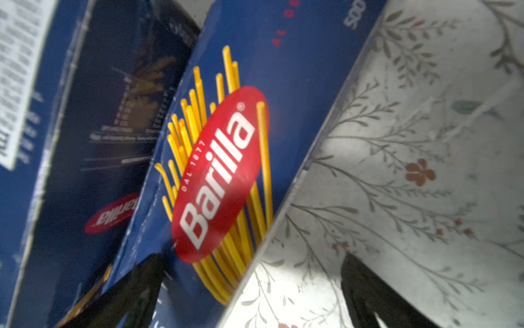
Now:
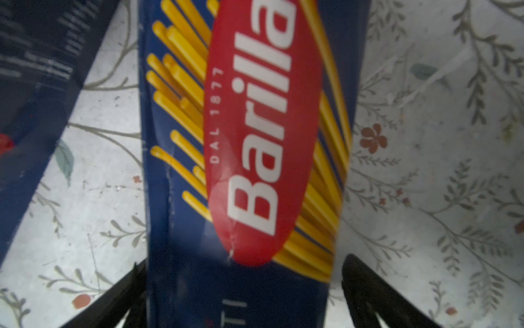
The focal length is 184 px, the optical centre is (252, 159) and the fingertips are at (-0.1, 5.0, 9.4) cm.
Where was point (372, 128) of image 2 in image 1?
[417, 163]
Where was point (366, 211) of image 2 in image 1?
[422, 241]
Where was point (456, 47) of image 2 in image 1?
[501, 79]
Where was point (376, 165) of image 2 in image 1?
[426, 197]
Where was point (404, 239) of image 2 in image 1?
[474, 272]
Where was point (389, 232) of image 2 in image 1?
[453, 263]
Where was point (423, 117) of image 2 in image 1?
[473, 148]
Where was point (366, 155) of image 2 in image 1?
[414, 188]
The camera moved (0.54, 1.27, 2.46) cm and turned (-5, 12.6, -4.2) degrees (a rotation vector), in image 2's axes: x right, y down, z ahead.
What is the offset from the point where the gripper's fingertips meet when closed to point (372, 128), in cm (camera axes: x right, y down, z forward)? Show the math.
Same point in image 1: (417, 163)
Lens distortion: small
Without the rotation = (417, 163) rotated by (5, -12.6, 4.2) degrees = (355, 156)
Disparity in y = 156 - 128 = 28 px
Pixels from centre = 156 - 159 = -3 px
Depth = (focal length × move down - pixels from centre × move ahead) / disparity = (184 × 1.27 - (-3) × 2.46) / 28 = (233.68 - (-7.38)) / 28 = 241.06 / 28 = 8.6 cm
Right of the camera = (x - centre x) × depth / focal length = (372 - 252) × 8.6 / 184 = 5.6 cm
Down from the camera = (y - centre y) × depth / focal length = (128 - 159) × 8.6 / 184 = -1.4 cm
From the fingertips = (right, down, depth) - fingertips = (5.6, -1.4, 8.6) - (-0.1, 5.0, 9.4) = (5.7, -6.4, -0.8) cm
Between the fingers? no
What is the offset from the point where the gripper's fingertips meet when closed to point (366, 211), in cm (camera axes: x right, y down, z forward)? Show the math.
Same point in image 1: (422, 241)
Lens distortion: small, but non-square pixels can throw off triangulation
Estimated depth ≈ 9.8 cm
Right of the camera ≈ 6.1 cm
Down from the camera ≈ 2.6 cm
From the fingertips = (right, down, depth) - fingertips = (6.1, 2.6, 9.8) - (-0.1, 5.0, 9.4) = (6.2, -2.4, 0.4) cm
Between the fingers? no
